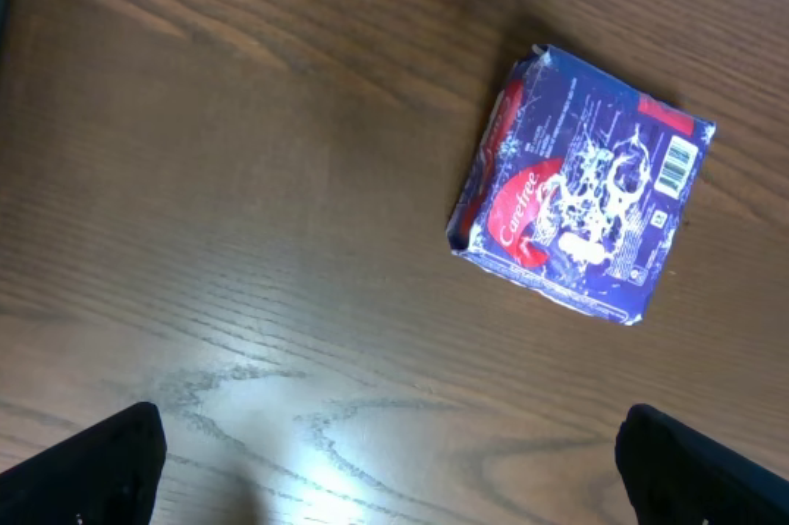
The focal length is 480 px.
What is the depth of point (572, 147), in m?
0.26
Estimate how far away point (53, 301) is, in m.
0.29
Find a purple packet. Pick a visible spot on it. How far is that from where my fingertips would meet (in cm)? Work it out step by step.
Where the fingertips would meet: pixel (385, 430), depth ≈ 9.5 cm
Purple packet: pixel (566, 216), depth ≈ 26.1 cm
Forward = object depth − fingertip depth = 26.1 − 9.5 = 16.6 cm
Right of the fingertips ≈ 9.8 cm
Down from the fingertips ≈ -5.9 cm
Distance = √(forward² + right² + down²) = √(16.6² + 9.8² + (-5.9)²) = 20.2 cm
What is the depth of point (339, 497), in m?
0.33
